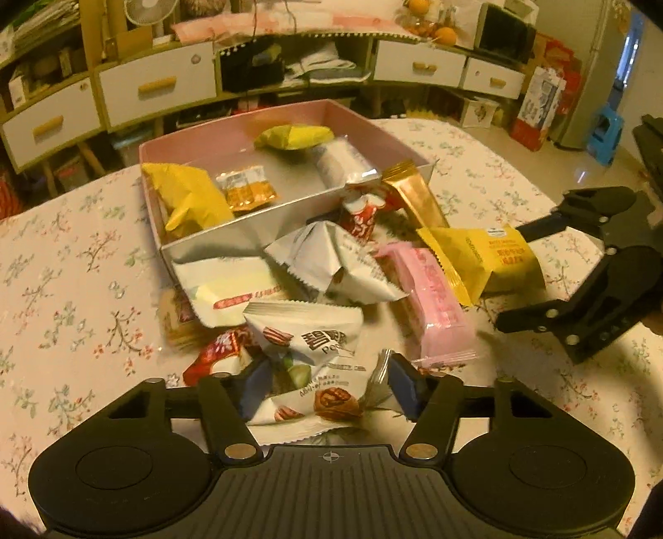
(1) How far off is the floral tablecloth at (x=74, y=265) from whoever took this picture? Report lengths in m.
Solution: 0.225 m
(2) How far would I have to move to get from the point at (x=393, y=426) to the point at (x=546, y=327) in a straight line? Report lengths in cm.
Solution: 11.7 cm
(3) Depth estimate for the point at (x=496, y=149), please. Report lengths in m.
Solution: 1.208 m
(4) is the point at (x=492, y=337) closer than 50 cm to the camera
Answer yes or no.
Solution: yes
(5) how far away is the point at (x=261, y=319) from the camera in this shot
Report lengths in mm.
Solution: 133 mm
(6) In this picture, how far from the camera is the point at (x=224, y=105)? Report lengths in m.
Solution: 0.868 m
